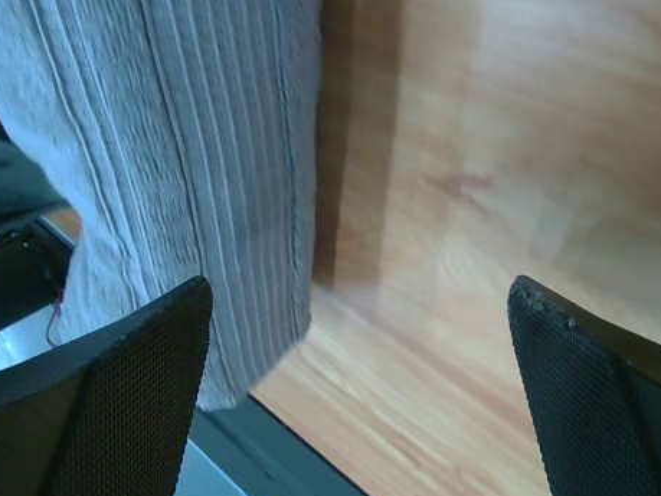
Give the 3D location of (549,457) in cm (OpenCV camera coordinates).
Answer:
(4.8, 4.6, 12.1)

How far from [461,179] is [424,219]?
2.2 cm

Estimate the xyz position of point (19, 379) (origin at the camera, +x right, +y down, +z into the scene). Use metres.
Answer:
(-0.045, 0.019, 0.085)

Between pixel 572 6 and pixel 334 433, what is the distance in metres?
0.235

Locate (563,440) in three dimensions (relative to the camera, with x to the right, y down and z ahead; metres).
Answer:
(0.047, 0.039, 0.111)

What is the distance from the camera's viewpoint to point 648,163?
12.0 cm

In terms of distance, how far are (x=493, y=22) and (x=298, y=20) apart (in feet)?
0.167

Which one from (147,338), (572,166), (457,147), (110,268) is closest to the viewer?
(147,338)

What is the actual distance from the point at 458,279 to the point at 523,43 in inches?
3.07

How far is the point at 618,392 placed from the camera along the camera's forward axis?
0.086m

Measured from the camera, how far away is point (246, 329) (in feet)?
0.636

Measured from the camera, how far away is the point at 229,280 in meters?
0.179

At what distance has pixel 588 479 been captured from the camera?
0.327ft

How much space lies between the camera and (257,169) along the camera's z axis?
164 mm

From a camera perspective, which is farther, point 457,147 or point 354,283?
point 354,283

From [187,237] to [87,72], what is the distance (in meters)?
0.052

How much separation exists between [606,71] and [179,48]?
10.0 cm

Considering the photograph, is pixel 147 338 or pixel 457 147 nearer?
pixel 147 338

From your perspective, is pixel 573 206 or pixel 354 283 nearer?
pixel 573 206

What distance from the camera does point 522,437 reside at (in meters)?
0.194

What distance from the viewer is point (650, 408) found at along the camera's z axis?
0.077m

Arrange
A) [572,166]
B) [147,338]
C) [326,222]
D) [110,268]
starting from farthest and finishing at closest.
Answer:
[326,222], [110,268], [572,166], [147,338]

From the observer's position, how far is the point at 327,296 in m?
0.235
